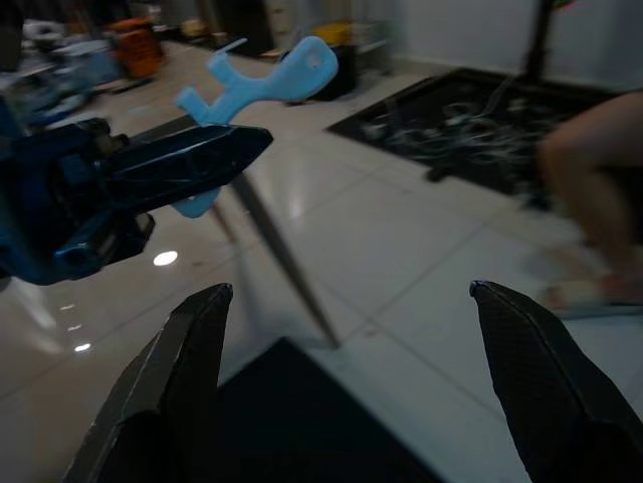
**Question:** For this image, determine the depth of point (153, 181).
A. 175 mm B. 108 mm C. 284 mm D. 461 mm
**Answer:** A. 175 mm

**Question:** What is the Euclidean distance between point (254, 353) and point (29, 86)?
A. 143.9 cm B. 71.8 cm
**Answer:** B. 71.8 cm

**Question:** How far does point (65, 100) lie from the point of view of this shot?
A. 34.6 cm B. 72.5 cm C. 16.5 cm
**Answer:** B. 72.5 cm

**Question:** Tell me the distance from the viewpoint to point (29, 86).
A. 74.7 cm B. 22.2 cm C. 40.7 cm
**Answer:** A. 74.7 cm

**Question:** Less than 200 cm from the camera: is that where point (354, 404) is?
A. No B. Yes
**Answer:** B. Yes

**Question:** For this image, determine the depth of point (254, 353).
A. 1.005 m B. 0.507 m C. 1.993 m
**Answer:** A. 1.005 m

